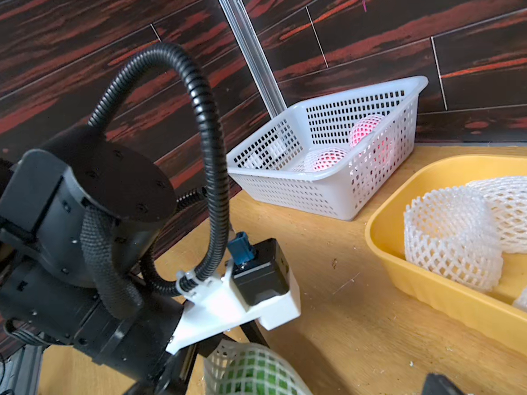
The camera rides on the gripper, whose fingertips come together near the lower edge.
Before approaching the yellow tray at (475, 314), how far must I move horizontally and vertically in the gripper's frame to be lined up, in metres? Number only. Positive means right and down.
(0.145, 0.073)
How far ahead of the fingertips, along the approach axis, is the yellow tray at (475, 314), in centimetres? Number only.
11.4
